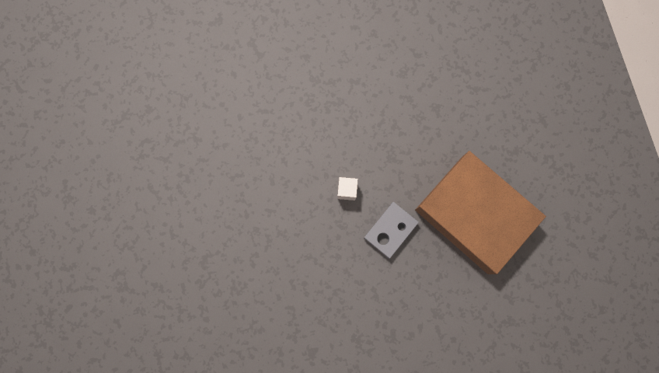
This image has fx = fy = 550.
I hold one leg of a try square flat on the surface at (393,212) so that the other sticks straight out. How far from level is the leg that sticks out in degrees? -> 90°.
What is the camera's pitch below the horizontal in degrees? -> 82°.
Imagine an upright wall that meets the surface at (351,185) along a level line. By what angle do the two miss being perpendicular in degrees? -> 0°.
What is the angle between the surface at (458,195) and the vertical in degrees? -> 90°.
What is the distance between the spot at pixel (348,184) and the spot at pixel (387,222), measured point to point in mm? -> 84mm.
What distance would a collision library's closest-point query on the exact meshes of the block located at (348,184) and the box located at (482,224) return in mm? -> 94mm.
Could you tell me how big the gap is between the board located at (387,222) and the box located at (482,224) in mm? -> 12mm.
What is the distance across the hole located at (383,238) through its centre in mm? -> 19mm.
